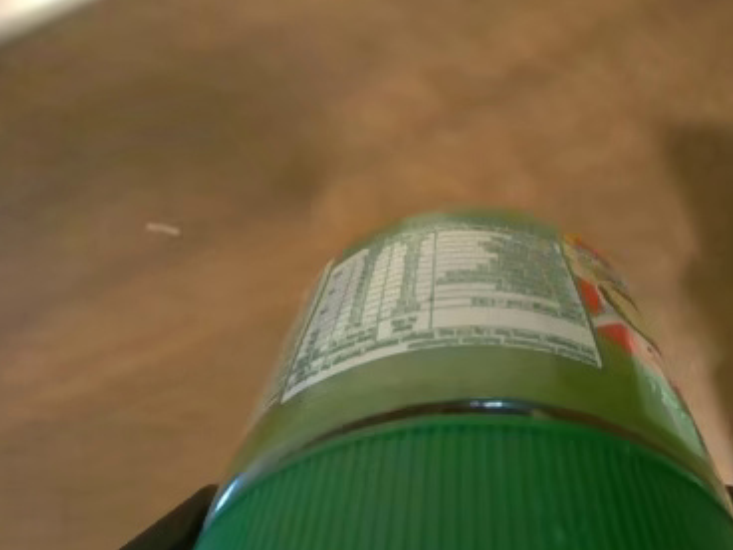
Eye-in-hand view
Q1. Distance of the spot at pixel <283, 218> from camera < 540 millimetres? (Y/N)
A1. Y

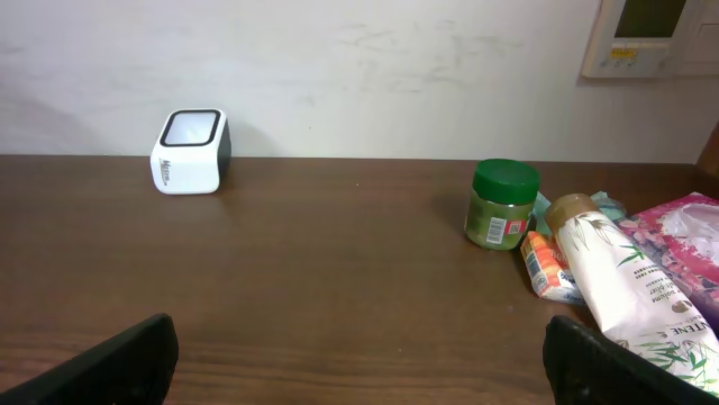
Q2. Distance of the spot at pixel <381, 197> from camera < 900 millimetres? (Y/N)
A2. Y

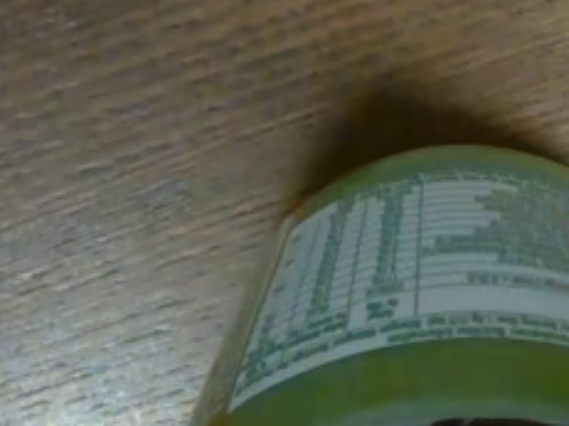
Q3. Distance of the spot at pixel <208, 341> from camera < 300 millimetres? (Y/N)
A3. Y

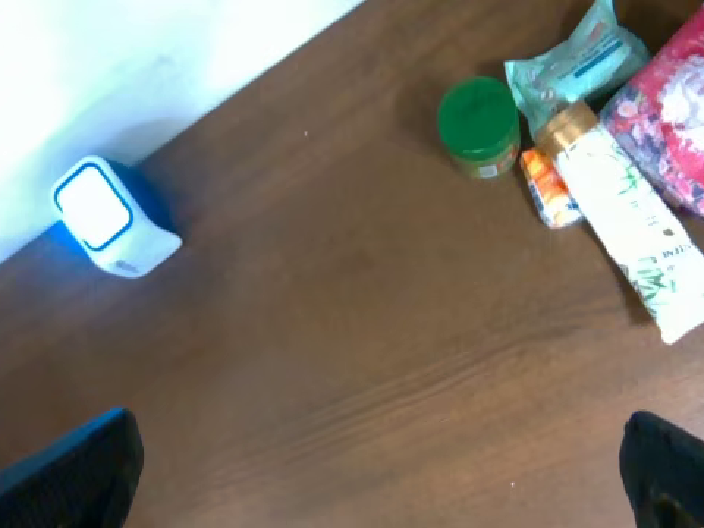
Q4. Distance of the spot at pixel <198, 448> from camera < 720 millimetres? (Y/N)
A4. Y

